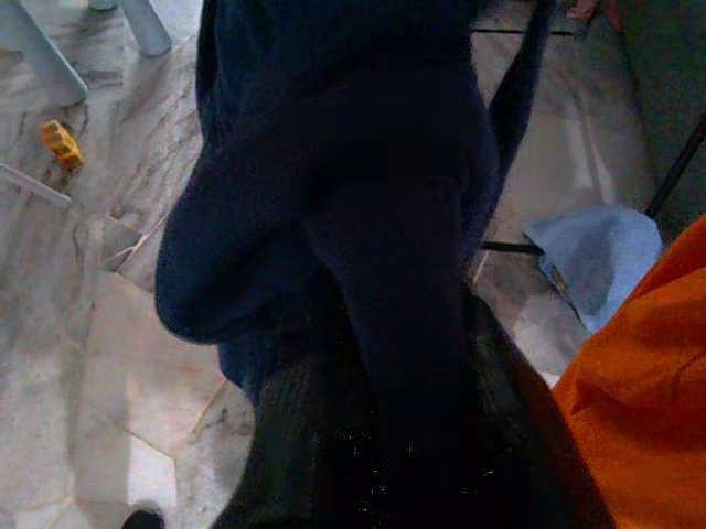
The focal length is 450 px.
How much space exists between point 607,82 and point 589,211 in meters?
0.40

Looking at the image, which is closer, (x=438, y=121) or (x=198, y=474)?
(x=438, y=121)

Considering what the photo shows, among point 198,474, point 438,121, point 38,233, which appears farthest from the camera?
point 38,233

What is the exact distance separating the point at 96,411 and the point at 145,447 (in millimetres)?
108

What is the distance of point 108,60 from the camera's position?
1.08 meters

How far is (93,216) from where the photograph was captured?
0.89m

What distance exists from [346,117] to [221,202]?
0.02 m

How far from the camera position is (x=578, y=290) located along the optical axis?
776mm

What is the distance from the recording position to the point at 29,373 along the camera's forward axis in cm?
76.2

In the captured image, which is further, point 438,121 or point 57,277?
point 57,277

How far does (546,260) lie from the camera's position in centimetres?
80.5

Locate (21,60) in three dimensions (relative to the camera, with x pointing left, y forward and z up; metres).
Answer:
(0.814, 1.075, 0.486)

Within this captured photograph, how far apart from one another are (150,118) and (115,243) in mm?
316

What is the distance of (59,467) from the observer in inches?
27.59

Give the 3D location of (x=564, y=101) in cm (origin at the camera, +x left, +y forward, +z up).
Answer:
(-47.1, 100.8, 36.0)

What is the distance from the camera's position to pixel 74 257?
0.85 metres

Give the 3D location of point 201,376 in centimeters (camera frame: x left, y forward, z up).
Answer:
(26.5, 75.9, -19.9)

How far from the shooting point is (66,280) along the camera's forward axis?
83.2 cm

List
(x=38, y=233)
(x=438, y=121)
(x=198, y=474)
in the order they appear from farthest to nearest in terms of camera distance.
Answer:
(x=38, y=233)
(x=198, y=474)
(x=438, y=121)

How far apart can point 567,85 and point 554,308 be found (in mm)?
558

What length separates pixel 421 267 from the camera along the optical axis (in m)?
0.06

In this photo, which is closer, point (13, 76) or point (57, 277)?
point (57, 277)
